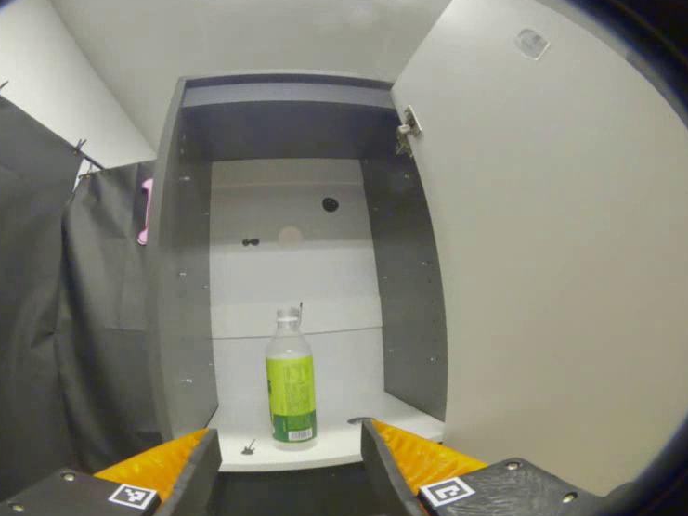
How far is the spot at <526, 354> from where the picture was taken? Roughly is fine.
~25 cm
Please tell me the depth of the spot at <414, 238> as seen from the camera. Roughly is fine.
~50 cm
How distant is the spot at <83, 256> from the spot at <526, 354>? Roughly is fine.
~135 cm
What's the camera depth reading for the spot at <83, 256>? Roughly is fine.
~83 cm
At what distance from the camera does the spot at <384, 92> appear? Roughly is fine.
~50 cm
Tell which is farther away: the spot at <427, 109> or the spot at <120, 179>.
the spot at <120, 179>
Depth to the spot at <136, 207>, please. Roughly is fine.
~104 cm
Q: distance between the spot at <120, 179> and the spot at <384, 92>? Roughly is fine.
~125 cm
